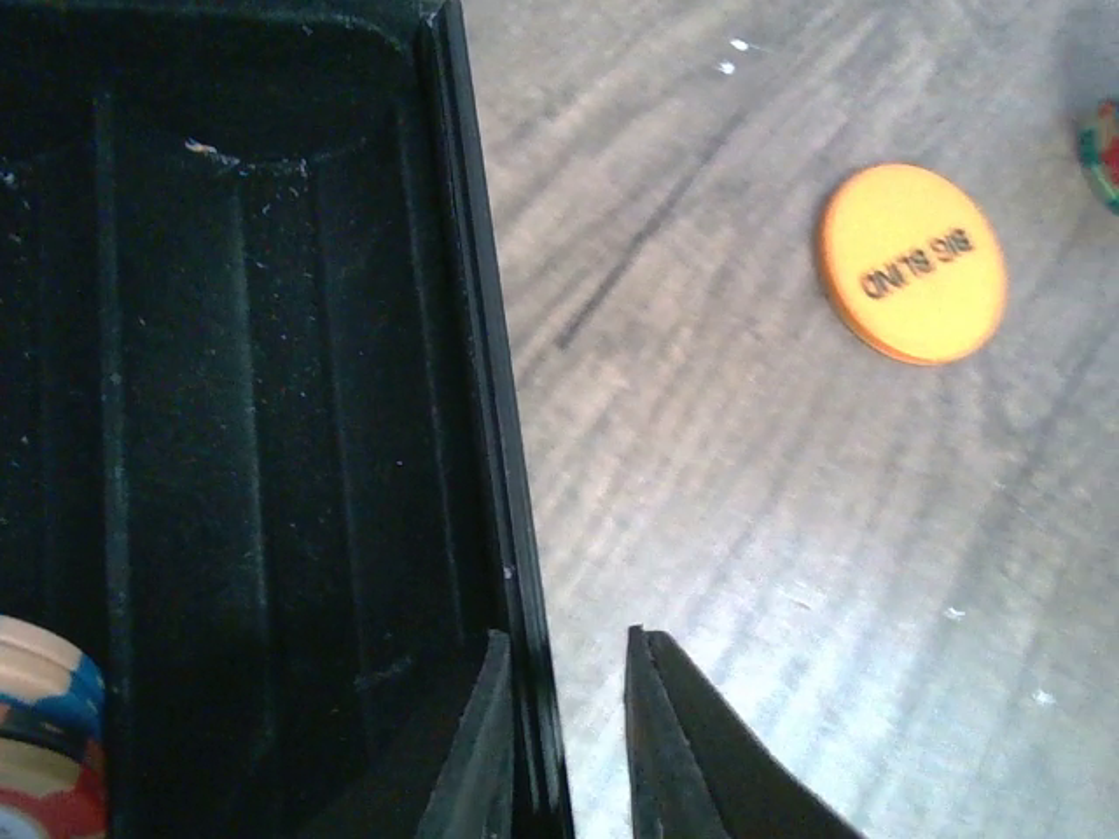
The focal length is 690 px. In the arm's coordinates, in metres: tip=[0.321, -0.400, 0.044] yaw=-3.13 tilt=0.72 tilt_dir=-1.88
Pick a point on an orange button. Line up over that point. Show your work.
Orange button: at (911, 254)
Where the gripper would land: (570, 675)
Gap right in the image: about 0.089 m
Gap up in the image: about 0.086 m
Image right, in the arm's axes = (cos(yaw), sin(yaw)) = (cos(-3.13), sin(-3.13)) = (-1.000, -0.012)
Image up, in the arm's axes = (-sin(yaw), cos(yaw)) = (0.012, -1.000)
Move = gap right * image right + gap up * image up = 0.089 * (-1.000, -0.012) + 0.086 * (0.012, -1.000) = (-0.088, -0.087) m
New position = tip + move = (0.321, -0.400) + (-0.088, -0.087) = (0.233, -0.487) m
Distance to move = sqrt((-0.088)^2 + (-0.087)^2) = 0.124 m
Lined up before moving (within 0.02 m)? 0.124 >= 0.02, so no
